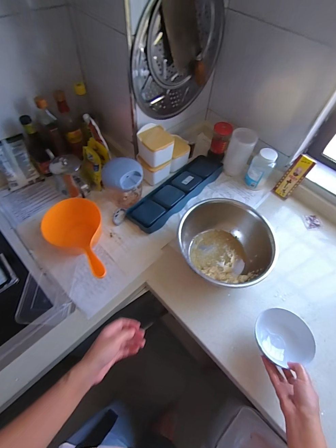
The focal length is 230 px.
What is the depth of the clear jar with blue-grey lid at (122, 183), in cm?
73.7
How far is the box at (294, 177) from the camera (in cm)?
78.6
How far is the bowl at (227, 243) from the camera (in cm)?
64.2
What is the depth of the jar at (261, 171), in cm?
79.3
